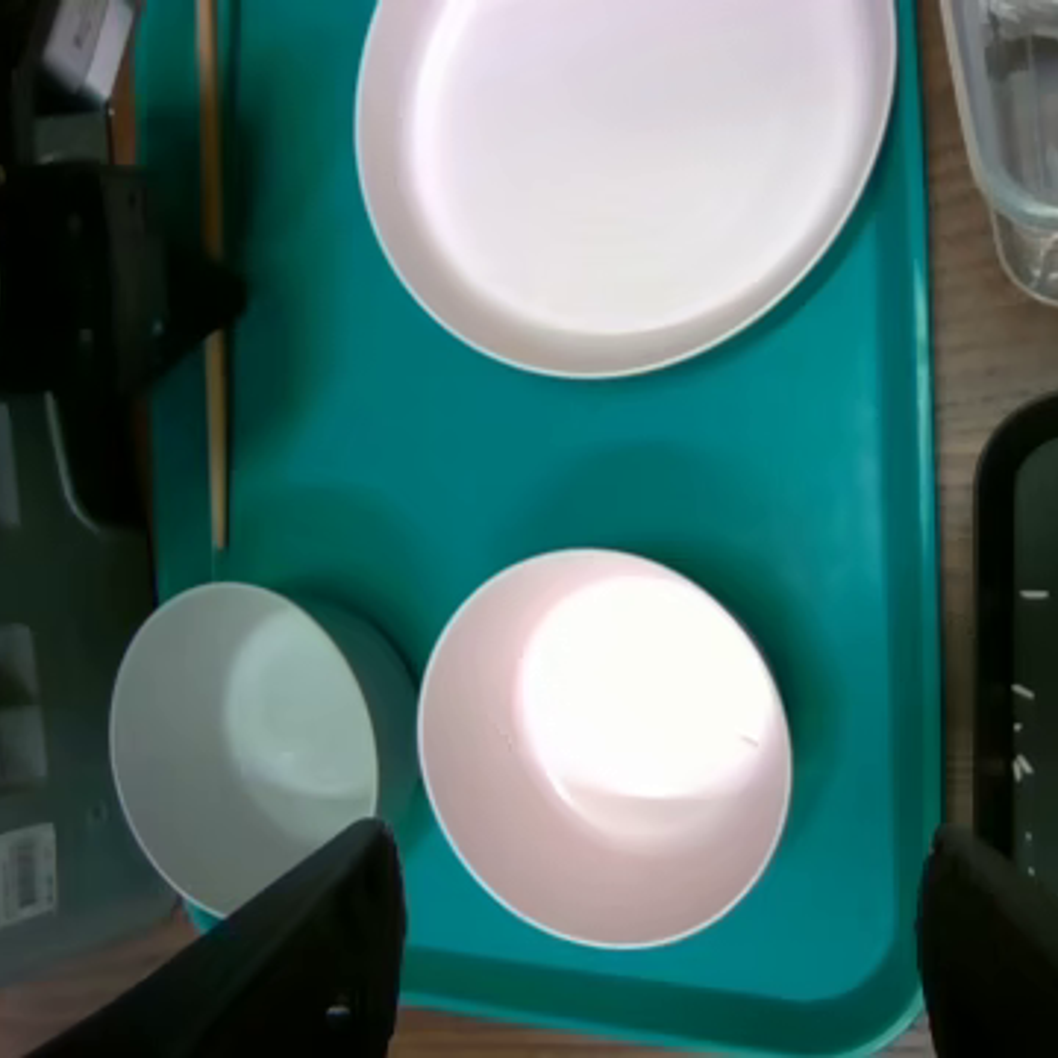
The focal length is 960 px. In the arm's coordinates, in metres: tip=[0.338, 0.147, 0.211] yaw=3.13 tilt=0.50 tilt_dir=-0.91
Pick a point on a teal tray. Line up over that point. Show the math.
Teal tray: at (433, 465)
Spot straight below the gripper: (883, 610)
Gap right in the image ~ -0.165 m
Gap up in the image ~ 0.045 m
Image right, in the arm's axes = (cos(yaw), sin(yaw)) = (cos(3.13), sin(3.13)) = (-1.000, 0.012)
Image up, in the arm's axes = (-sin(yaw), cos(yaw)) = (-0.012, -1.000)
Move = gap right * image right + gap up * image up = -0.165 * (-1.000, 0.012) + 0.045 * (-0.012, -1.000) = (0.164, -0.047) m
Goal = tip + move = (0.338, 0.147) + (0.164, -0.047) = (0.502, 0.100) m
Distance to move = sqrt(0.164**2 + (-0.047)**2) = 0.171 m
Lined up already (within 0.02 m)? 0.171 >= 0.02, so no
